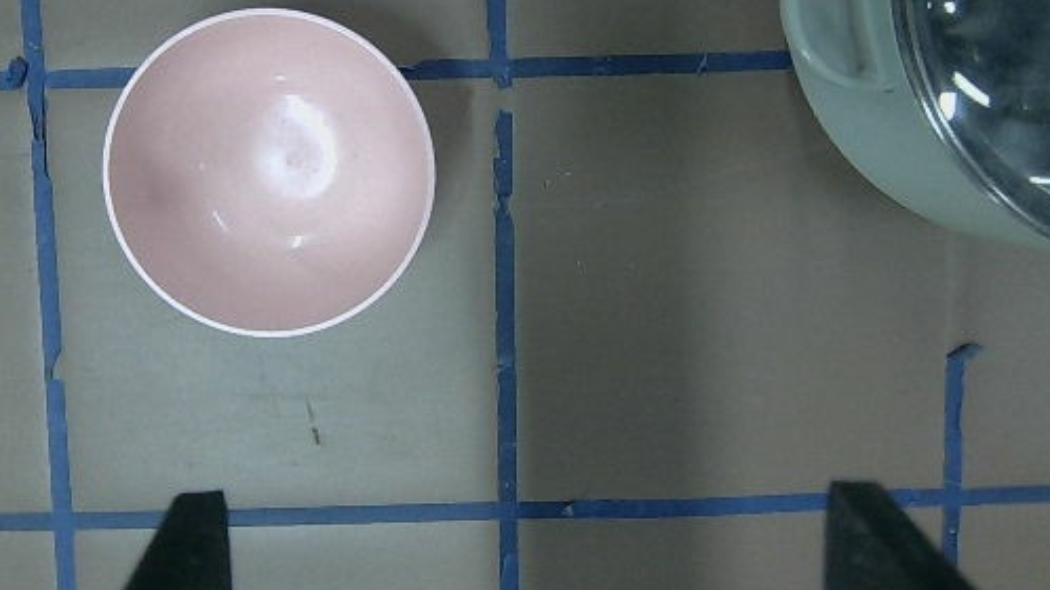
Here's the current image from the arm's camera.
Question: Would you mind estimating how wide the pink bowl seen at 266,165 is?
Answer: Roughly 14.5 centimetres

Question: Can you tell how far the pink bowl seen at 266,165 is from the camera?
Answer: Roughly 49.8 centimetres

